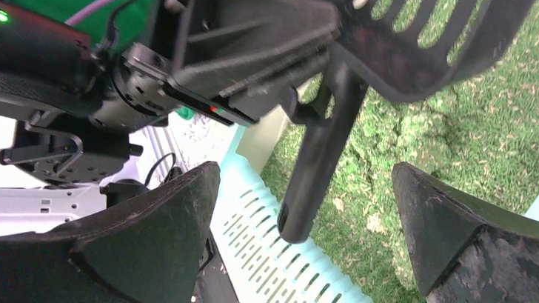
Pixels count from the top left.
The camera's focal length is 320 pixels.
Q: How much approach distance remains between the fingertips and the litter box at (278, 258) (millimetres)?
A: 17 mm
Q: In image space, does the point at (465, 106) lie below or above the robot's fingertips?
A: Above
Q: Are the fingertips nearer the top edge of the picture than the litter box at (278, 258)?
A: Yes
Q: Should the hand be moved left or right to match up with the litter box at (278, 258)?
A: Left
